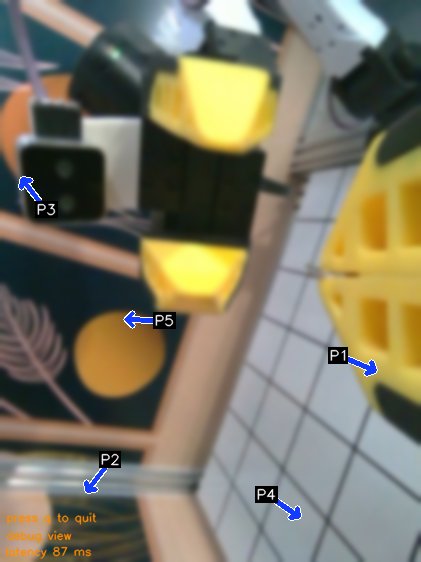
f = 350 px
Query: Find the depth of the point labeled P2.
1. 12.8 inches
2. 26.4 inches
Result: 2. 26.4 inches
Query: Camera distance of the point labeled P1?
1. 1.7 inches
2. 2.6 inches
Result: 2. 2.6 inches
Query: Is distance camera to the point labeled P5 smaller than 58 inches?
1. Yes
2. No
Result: 1. Yes
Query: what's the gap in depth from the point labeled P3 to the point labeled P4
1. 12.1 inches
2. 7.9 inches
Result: 1. 12.1 inches
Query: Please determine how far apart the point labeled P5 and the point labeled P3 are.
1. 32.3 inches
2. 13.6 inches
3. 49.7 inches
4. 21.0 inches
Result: 4. 21.0 inches
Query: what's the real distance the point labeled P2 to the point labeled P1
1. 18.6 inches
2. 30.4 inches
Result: 2. 30.4 inches
